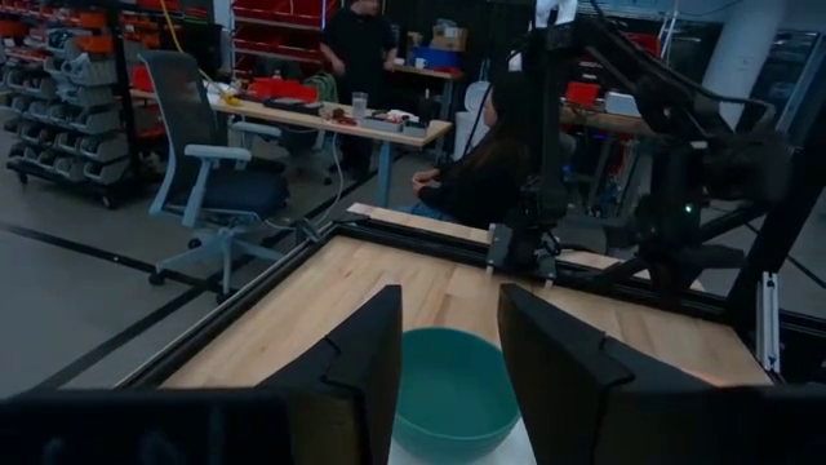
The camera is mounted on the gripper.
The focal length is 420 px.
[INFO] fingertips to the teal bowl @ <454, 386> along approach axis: 11in
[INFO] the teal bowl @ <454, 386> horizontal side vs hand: Right
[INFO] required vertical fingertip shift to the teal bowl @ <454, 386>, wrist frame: 10in down
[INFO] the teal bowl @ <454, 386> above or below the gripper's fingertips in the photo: Below
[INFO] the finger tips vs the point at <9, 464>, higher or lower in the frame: Higher
